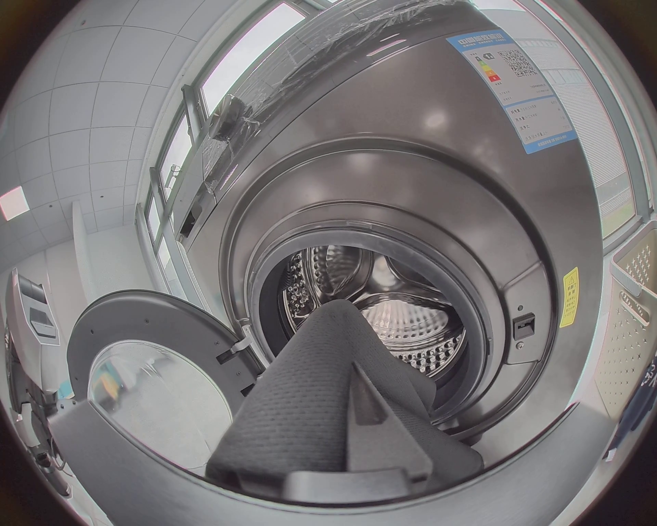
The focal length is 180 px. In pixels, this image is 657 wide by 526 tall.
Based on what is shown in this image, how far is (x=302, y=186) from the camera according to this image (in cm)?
16.3

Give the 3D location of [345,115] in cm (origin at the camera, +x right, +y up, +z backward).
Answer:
(1.3, 11.7, -11.7)

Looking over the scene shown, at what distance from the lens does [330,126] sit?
4.92 inches

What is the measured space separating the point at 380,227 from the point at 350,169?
0.179 feet

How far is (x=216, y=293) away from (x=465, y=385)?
15.92 inches

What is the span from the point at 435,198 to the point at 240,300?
0.979 ft

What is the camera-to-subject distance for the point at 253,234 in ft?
0.706

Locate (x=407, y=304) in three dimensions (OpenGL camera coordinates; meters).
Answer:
(0.208, -0.112, -0.442)

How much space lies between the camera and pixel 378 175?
0.129 meters

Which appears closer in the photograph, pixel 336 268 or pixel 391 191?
pixel 391 191

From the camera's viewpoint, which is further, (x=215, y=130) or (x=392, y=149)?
(x=215, y=130)

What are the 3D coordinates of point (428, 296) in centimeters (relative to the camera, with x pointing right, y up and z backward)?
(25.0, -8.5, -41.1)

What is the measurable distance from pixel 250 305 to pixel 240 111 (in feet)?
0.850

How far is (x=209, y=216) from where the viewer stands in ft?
0.774

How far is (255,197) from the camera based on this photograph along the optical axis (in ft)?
0.627

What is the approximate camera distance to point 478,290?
0.117 m

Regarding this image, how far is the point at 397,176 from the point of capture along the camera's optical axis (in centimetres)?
12.3

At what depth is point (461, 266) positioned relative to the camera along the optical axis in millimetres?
120

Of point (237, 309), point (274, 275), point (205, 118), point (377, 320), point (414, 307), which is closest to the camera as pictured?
point (274, 275)

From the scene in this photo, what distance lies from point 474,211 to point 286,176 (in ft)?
0.549

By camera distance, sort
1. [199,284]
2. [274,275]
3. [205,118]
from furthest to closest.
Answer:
[205,118], [199,284], [274,275]

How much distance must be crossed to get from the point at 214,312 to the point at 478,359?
44.6 cm
